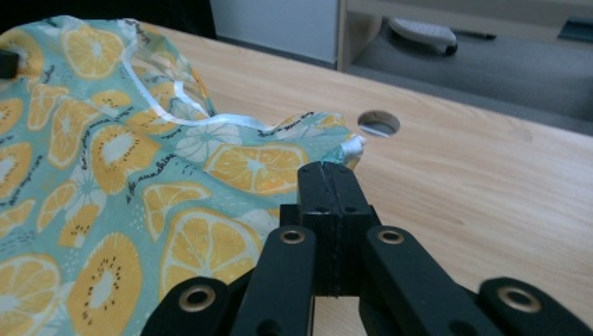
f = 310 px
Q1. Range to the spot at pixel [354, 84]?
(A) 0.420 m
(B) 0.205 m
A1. (A) 0.420 m

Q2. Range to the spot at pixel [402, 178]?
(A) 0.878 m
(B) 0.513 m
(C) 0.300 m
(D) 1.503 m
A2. (C) 0.300 m

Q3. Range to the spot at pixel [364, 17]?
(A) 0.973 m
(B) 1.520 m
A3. (B) 1.520 m

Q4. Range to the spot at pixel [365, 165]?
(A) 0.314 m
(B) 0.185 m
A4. (A) 0.314 m

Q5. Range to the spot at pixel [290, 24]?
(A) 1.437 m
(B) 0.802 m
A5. (A) 1.437 m

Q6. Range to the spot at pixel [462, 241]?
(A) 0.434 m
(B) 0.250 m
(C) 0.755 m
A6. (B) 0.250 m

